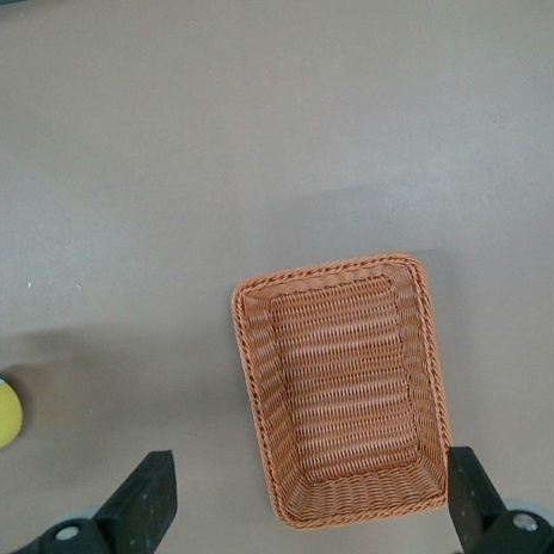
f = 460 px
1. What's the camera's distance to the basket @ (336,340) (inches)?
24.8
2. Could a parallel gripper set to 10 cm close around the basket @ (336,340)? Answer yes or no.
No.
